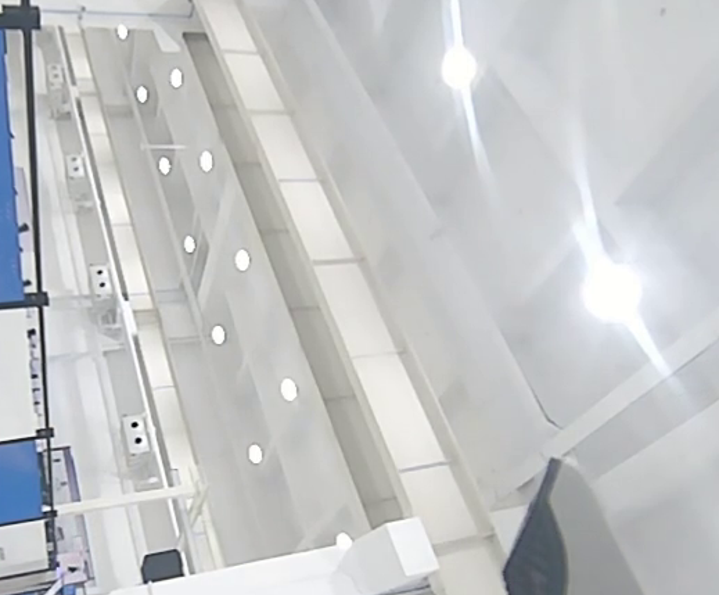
am i right that the spot at 352,251 is further from camera than the spot at 27,153
Return a boolean.
Answer:
true
What's the depth of the spot at 305,576 in this frame?
Answer:
around 563 centimetres
The spot at 20,237 and the spot at 362,287: which is further from the camera?
Answer:
the spot at 362,287
